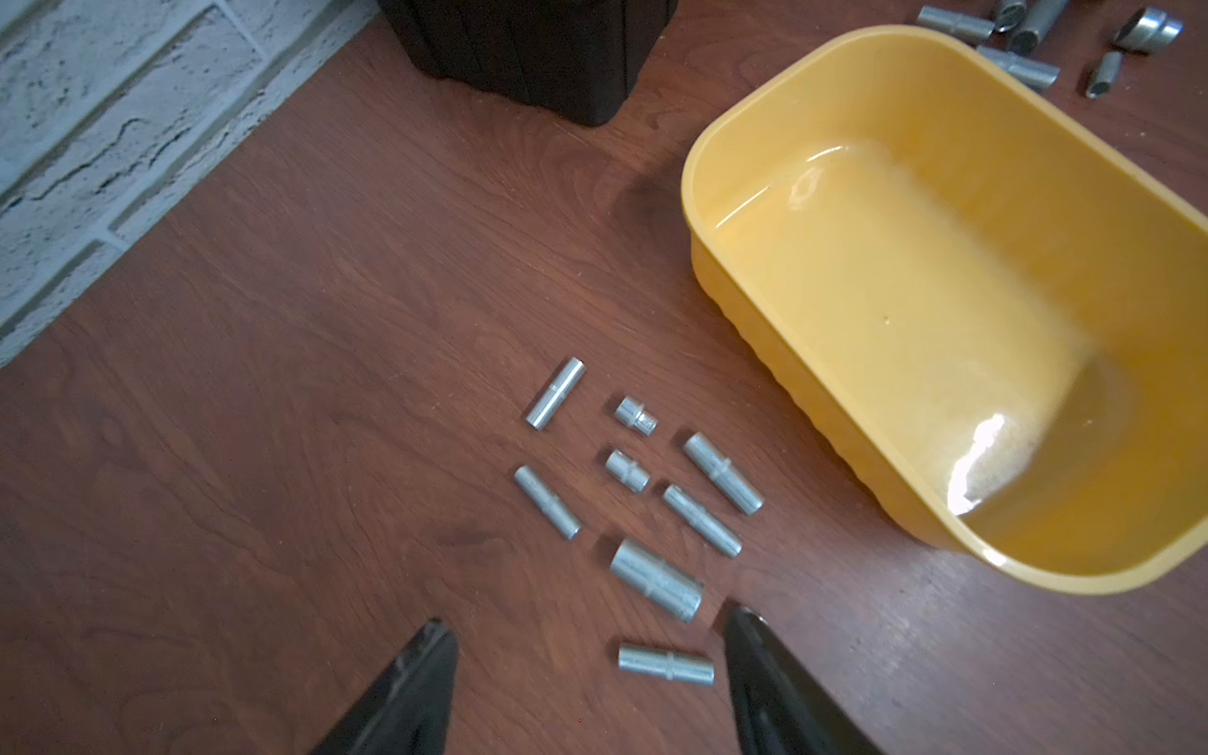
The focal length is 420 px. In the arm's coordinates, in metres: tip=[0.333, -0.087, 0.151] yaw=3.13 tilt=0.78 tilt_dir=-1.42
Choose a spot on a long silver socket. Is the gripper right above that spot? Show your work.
Long silver socket: pixel (639, 567)
Going straight down, the gripper lands at: (636, 569)
Error right in the picture ≈ 0.002 m
Error up in the picture ≈ 0.000 m
Picture right, in the arm's axes = (cos(yaw), sin(yaw)) = (cos(3.13), sin(3.13)) = (-1.000, 0.012)
Picture up, in the arm's axes = (-sin(yaw), cos(yaw)) = (-0.012, -1.000)
Move = error right × picture right + error up × picture up = 0.002 × (-1.000, 0.012) + 0.000 × (-0.012, -1.000) = (-0.002, 0.000) m
Goal = tip + move = (0.333, -0.087) + (-0.002, 0.000) = (0.331, -0.087) m
Length of the move = √((-0.002)² + 0.000²) = 0.002 m
Lined up (within 0.02 m)? 0.002 < 0.02, so yes
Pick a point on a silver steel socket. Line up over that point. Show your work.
Silver steel socket: pixel (551, 399)
Going straight down, the gripper lands at: (636, 569)
Error right in the picture ≈ -0.049 m
Error up in the picture ≈ 0.087 m
Picture right, in the arm's axes = (cos(yaw), sin(yaw)) = (cos(3.13), sin(3.13)) = (-1.000, 0.012)
Picture up, in the arm's axes = (-sin(yaw), cos(yaw)) = (-0.012, -1.000)
Move = error right × picture right + error up × picture up = -0.049 × (-1.000, 0.012) + 0.087 × (-0.012, -1.000) = (0.048, -0.088) m
Goal = tip + move = (0.333, -0.087) + (0.048, -0.088) = (0.381, -0.175) m
Length of the move = √(0.048² + (-0.088)²) = 0.100 m
Lined up before moving (within 0.02 m)? 0.100 ≥ 0.02, so no
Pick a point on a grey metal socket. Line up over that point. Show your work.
Grey metal socket: pixel (526, 478)
Going straight down, the gripper lands at: (636, 569)
Error right in the picture ≈ -0.063 m
Error up in the picture ≈ 0.043 m
Picture right, in the arm's axes = (cos(yaw), sin(yaw)) = (cos(3.13), sin(3.13)) = (-1.000, 0.012)
Picture up, in the arm's axes = (-sin(yaw), cos(yaw)) = (-0.012, -1.000)
Move = error right × picture right + error up × picture up = -0.063 × (-1.000, 0.012) + 0.043 × (-0.012, -1.000) = (0.062, -0.044) m
Goal = tip + move = (0.333, -0.087) + (0.062, -0.044) = (0.395, -0.131) m
Length of the move = √(0.062² + (-0.044)²) = 0.076 m
Lined up before moving (within 0.02 m)? 0.076 ≥ 0.02, so no
